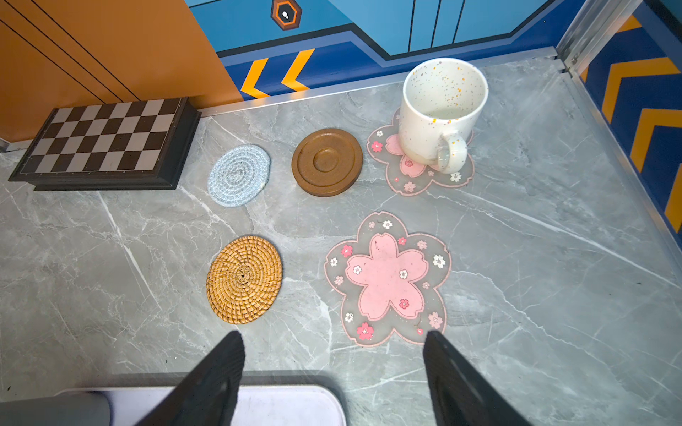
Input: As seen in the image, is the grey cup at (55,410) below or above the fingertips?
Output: below
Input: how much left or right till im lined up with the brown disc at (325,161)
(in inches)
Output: left 0.6
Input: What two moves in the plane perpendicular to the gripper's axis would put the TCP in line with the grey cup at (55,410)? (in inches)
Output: left 11.5, then down 7.9
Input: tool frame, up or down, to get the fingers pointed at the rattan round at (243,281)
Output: down
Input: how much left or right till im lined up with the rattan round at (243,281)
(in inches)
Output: left 4.8
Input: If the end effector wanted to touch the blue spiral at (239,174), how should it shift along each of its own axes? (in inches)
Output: left 6.1, then down 1.5, then forward 11.9
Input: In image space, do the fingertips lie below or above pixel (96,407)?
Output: above
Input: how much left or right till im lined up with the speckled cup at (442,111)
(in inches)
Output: right 6.0
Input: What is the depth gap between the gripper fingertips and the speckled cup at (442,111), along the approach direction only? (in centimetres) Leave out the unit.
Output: 30.3
